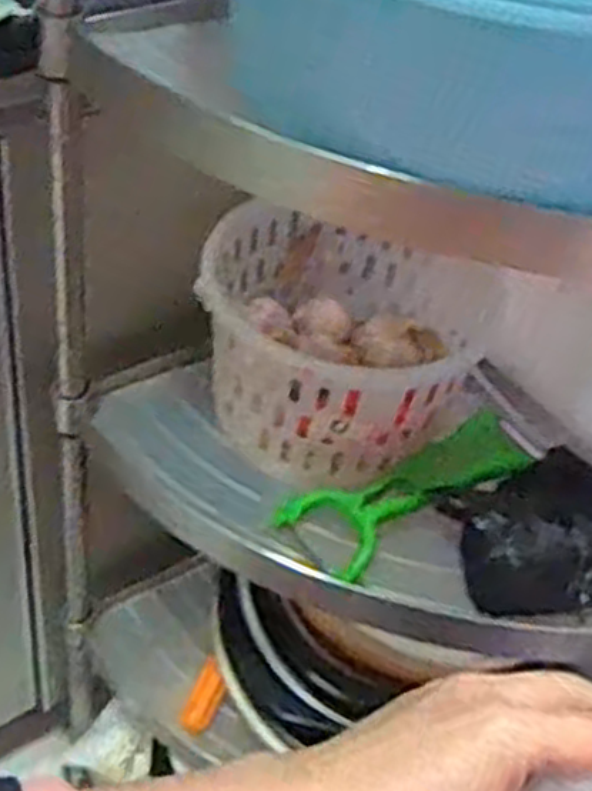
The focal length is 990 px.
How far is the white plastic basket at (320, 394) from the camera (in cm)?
62.1
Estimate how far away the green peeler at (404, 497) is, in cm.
59.3
